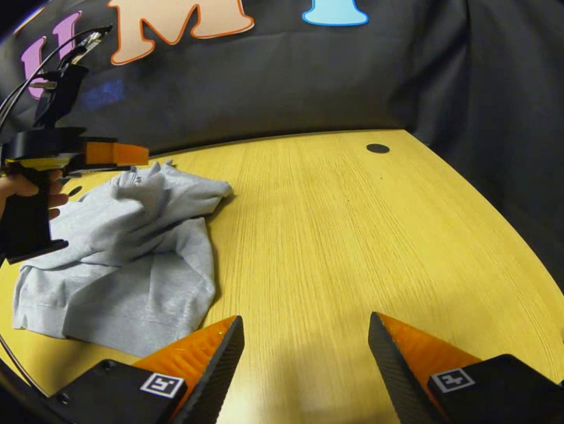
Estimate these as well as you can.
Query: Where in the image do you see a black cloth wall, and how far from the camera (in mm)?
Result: (507, 125), 481 millimetres
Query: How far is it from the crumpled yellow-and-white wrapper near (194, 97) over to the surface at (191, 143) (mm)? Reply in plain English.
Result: This image doesn't seem to have a crumpled yellow-and-white wrapper in it.
